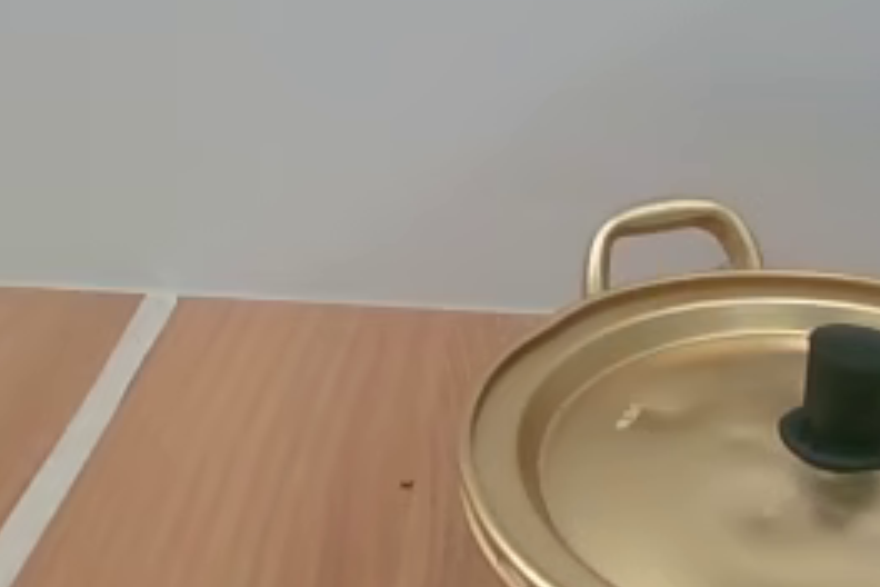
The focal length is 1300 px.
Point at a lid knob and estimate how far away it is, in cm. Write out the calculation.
Pixel: (858, 365)
Edges: (840, 472), (851, 325)
Apparent size = sqrt((851 - 840)**2 + (472 - 325)**2) = 147 px
Actual size ~ 3.2 cm
Distance = focal length * actual size / apparent size = 1300 * 3.2 / 147 = 28.3 cm
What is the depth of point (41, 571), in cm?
34.9
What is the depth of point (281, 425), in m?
0.419
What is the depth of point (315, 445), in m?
0.411
